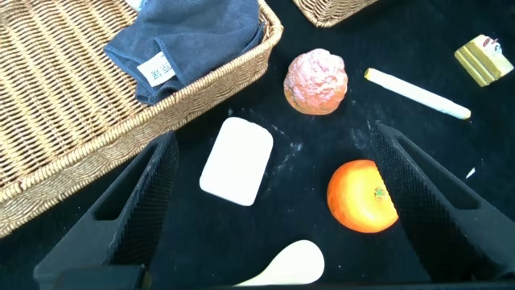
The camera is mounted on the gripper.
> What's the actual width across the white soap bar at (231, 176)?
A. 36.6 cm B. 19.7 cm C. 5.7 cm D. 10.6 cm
C
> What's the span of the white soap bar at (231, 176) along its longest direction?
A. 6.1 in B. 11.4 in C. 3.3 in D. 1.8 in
C
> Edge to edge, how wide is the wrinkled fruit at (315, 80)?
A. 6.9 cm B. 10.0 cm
A
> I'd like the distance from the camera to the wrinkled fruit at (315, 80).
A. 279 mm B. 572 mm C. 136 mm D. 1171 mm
A
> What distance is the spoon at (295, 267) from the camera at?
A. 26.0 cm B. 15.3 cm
A
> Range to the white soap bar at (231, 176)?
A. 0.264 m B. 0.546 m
A
